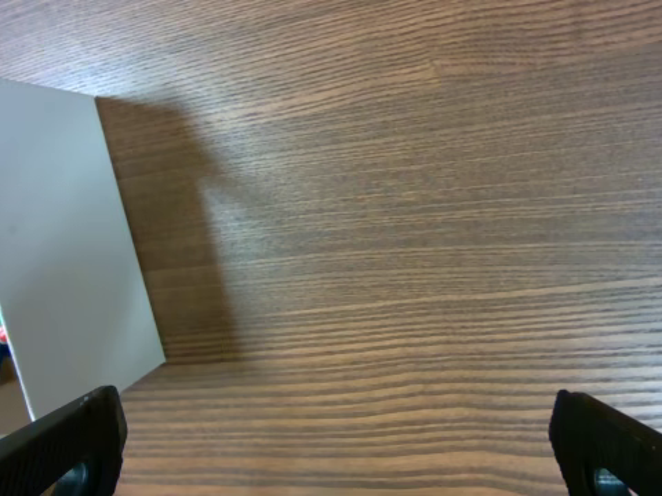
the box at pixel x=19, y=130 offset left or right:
left 17.3 cm
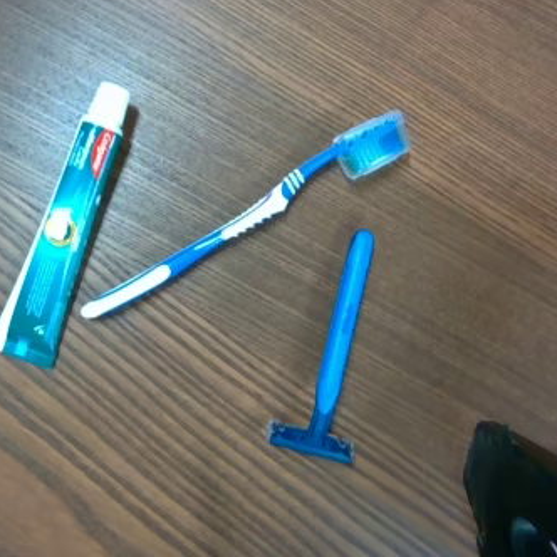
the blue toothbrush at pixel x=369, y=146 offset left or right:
right 8.1 cm
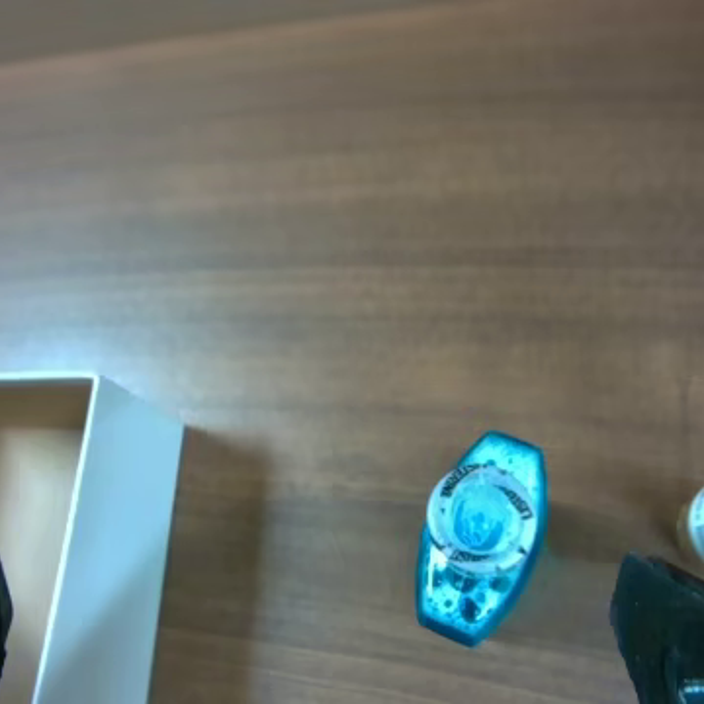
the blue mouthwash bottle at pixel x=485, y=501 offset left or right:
right 4.6 cm
